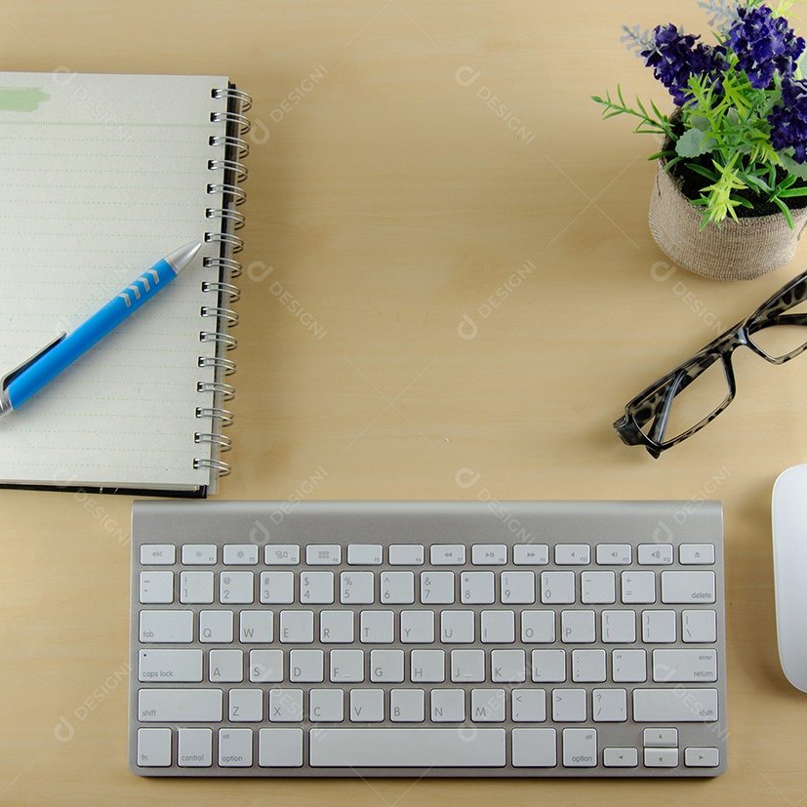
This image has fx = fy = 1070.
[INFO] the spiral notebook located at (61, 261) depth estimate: 21.0in.
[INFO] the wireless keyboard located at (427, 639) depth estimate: 20.3in.
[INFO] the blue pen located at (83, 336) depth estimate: 20.4in.
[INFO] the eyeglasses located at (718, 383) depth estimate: 21.3in.
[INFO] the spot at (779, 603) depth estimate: 20.2in.
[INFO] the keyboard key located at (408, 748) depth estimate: 20.1in.
